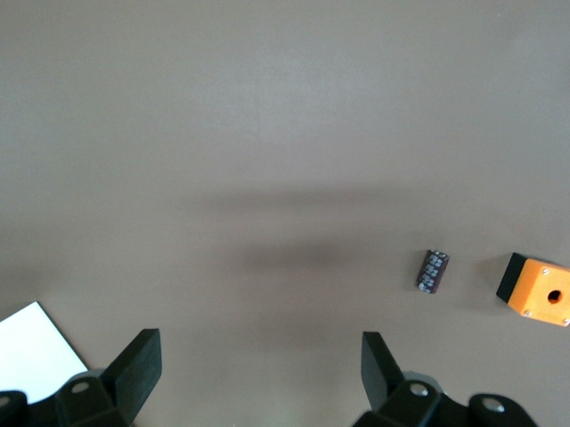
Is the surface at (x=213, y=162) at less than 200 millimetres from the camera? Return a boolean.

false

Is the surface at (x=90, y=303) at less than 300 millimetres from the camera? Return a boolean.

false

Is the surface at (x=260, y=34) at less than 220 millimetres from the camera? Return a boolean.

false

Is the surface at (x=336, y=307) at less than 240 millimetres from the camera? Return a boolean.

false

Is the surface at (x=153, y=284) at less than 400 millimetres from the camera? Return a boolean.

false

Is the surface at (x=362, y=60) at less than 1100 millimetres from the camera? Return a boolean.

true

